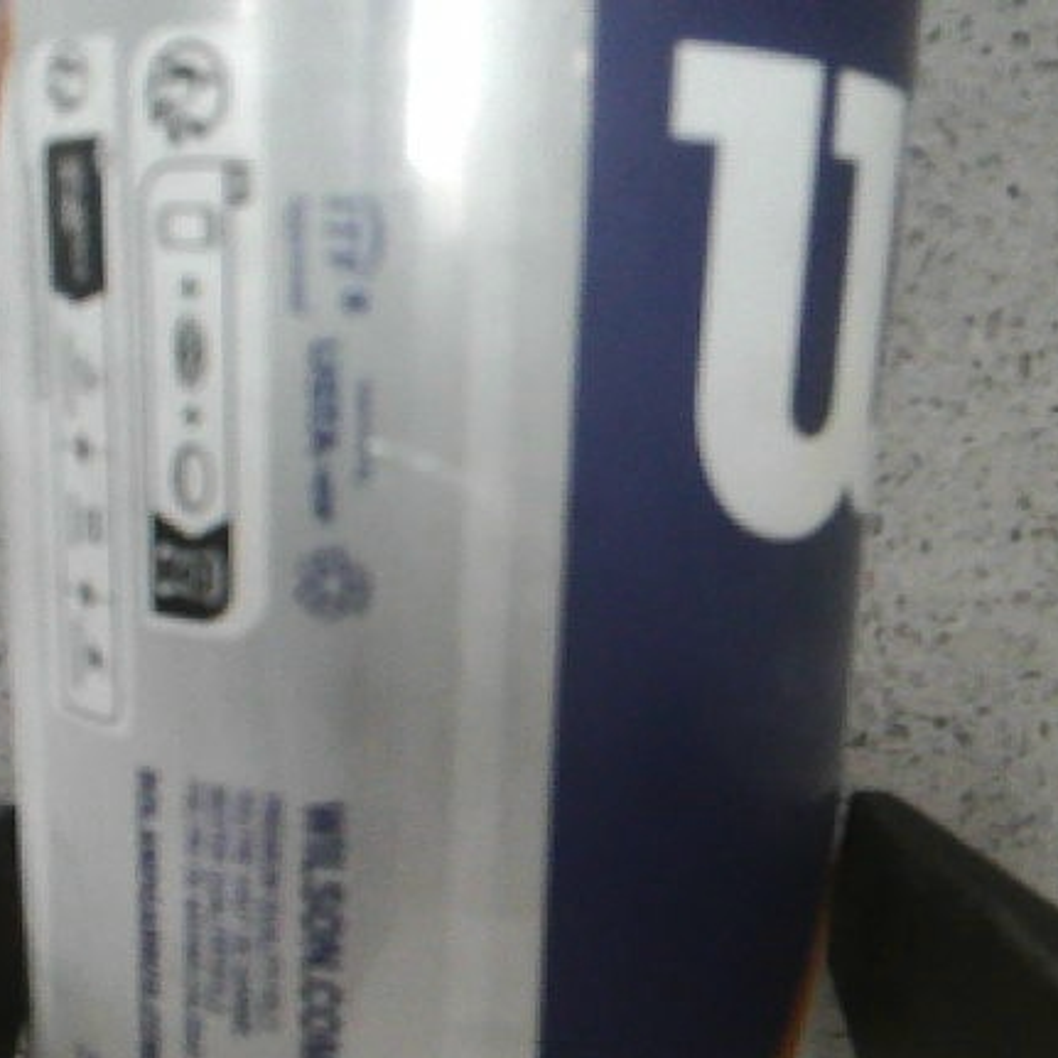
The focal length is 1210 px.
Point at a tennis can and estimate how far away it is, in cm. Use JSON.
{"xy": [443, 614], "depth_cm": 7.2}
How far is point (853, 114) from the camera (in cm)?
7.4
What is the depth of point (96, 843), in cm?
8.2
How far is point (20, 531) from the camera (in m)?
0.084
